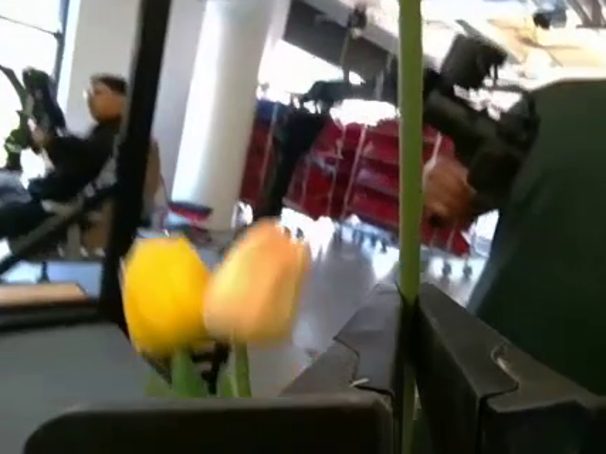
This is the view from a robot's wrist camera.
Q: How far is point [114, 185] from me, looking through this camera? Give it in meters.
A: Looks like 0.74 metres.
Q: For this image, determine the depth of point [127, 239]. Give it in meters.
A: Looks like 0.77 metres.
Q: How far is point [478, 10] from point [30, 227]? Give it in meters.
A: I get 4.11 metres.
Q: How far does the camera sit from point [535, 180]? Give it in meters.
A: Point [535, 180] sits about 0.57 metres away.
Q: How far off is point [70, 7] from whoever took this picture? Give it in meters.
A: It's roughly 4.39 metres from the lens.
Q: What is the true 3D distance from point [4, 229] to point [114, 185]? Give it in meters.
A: Roughly 1.86 metres.
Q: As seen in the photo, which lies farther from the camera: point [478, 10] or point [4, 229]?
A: My answer is point [478, 10].
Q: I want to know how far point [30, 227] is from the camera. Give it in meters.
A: About 2.32 metres from the camera.
